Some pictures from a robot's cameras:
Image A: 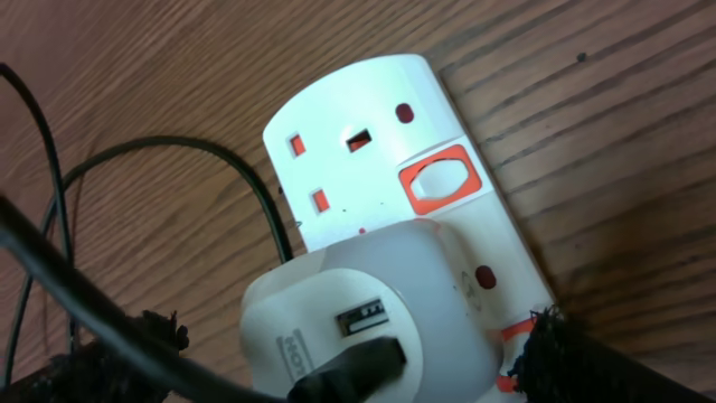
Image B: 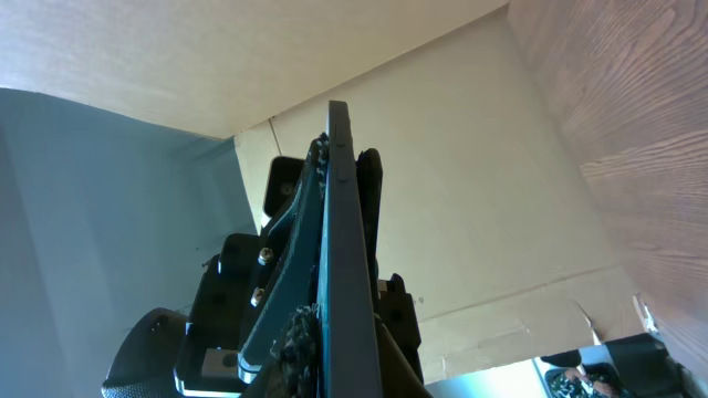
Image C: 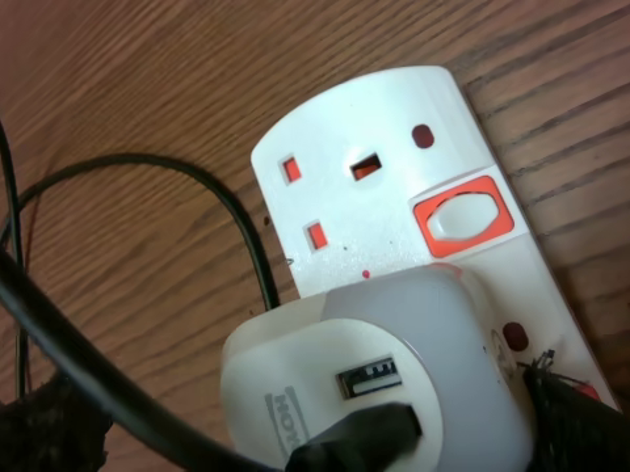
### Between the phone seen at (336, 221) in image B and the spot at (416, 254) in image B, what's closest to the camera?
The phone seen at (336, 221) in image B is nearer.

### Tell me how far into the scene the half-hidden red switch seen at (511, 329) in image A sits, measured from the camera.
The camera is 10.1cm from the half-hidden red switch seen at (511, 329) in image A.

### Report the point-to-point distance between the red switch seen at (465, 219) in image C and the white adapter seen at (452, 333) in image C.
About 3.9cm, straight-line.

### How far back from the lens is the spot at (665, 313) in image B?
The camera is 65.9cm from the spot at (665, 313) in image B.

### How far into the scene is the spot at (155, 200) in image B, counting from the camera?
Depth: 211.3cm.

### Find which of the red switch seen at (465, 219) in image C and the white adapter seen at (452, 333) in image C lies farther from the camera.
The red switch.

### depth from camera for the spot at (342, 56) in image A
I'd estimate 15.0cm.

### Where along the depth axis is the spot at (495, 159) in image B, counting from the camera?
87.0cm or so.

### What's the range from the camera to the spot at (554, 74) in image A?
11.5cm from the camera.

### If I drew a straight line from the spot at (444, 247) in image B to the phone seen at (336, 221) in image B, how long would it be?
They're about 87.4cm apart.

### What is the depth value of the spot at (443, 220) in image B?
It's 91.5cm away.

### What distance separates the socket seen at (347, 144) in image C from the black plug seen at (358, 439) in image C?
Around 7.8cm.

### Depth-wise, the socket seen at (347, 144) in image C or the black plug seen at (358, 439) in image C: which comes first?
Going with the black plug.

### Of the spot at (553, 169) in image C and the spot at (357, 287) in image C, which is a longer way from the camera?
The spot at (553, 169) in image C is deeper.

